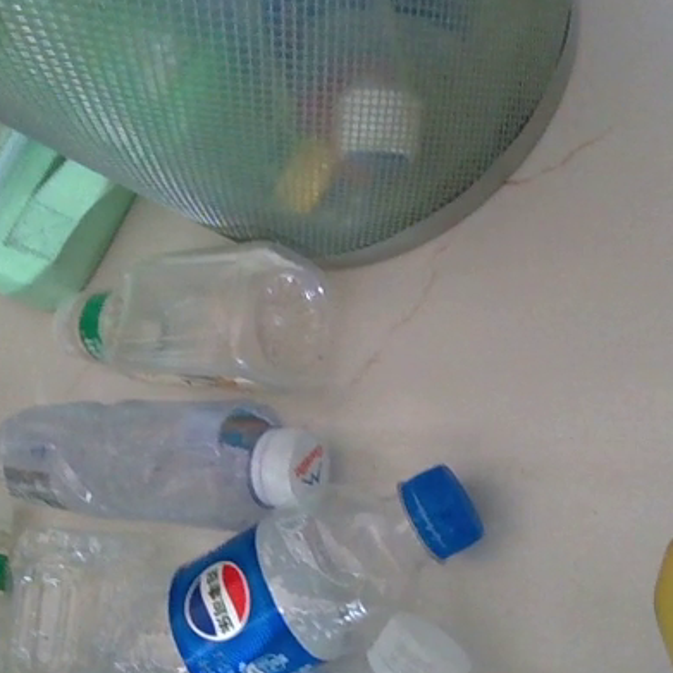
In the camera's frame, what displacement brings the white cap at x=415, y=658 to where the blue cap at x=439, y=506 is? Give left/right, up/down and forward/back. 1.1 cm right / 4.3 cm up / 1.9 cm forward
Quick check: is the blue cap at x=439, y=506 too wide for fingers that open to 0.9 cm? Yes
